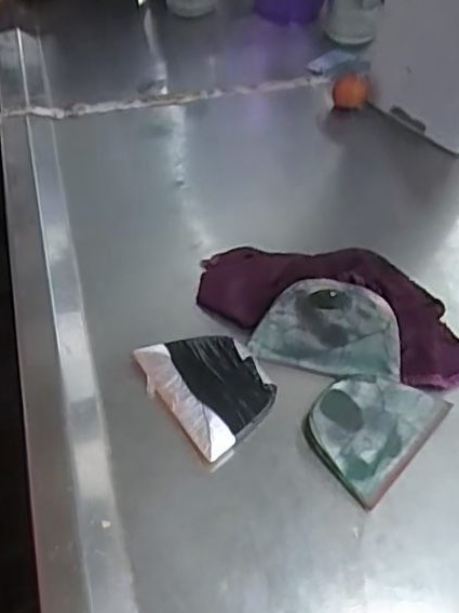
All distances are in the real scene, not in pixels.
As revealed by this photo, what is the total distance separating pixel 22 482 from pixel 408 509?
67.5 cm

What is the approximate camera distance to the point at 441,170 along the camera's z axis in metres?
0.577

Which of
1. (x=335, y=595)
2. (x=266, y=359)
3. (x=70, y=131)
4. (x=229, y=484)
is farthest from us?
(x=70, y=131)

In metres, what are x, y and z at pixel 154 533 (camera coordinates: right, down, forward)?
(-0.037, 0.115, 0.324)

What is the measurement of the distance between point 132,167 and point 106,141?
0.100 feet

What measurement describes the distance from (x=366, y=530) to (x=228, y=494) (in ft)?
0.236

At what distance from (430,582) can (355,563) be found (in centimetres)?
3.6

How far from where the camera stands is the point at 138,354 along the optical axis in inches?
15.70

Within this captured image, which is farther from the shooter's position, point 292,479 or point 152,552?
point 292,479

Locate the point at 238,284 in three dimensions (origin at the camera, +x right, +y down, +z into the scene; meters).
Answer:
(0.005, -0.013, 0.438)

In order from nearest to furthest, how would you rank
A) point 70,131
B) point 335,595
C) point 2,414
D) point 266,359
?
point 335,595, point 266,359, point 70,131, point 2,414

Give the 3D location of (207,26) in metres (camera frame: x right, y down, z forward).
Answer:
(-0.026, -0.292, 0.753)

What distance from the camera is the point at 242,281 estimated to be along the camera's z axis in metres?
0.439

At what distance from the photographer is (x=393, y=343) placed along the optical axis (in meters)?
0.401

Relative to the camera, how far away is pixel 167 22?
0.726 metres

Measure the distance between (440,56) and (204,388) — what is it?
333 millimetres

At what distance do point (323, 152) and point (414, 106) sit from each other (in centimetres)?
7.7

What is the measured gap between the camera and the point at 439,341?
1.354 feet

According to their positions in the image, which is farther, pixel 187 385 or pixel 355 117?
pixel 355 117

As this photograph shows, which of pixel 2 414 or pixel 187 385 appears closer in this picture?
pixel 187 385

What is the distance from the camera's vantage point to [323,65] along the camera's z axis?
2.167 ft

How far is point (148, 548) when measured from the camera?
319mm

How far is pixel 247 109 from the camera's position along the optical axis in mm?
619
